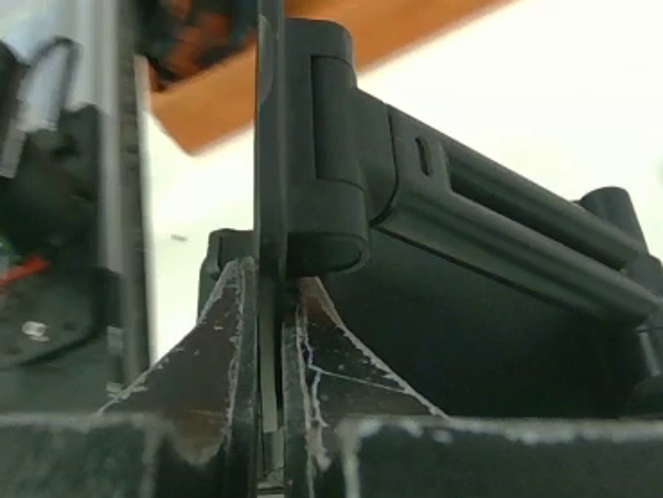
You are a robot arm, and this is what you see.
(1) Tell me the distance from the viewpoint to the surface at [394, 229].
A: 0.128 meters B: 0.223 meters
Solution: A
(2) Tell me the distance from the viewpoint to the surface at [581, 480].
A: 0.034 meters B: 0.056 meters
Solution: A
(3) Tell me the distance from the viewpoint to the surface at [530, 284].
A: 0.040 meters B: 0.078 meters C: 0.150 meters
Solution: C
(4) Tell me the distance from the viewpoint to the surface at [424, 108].
A: 0.791 meters B: 0.239 meters C: 1.438 meters D: 0.435 meters
Solution: D
(5) Tell me the distance from the viewpoint to the surface at [142, 349].
A: 0.295 meters B: 0.427 meters
Solution: B
(6) Tell me the distance from the viewpoint to the surface at [124, 38].
A: 1.031 meters B: 1.782 meters C: 0.597 meters
Solution: C
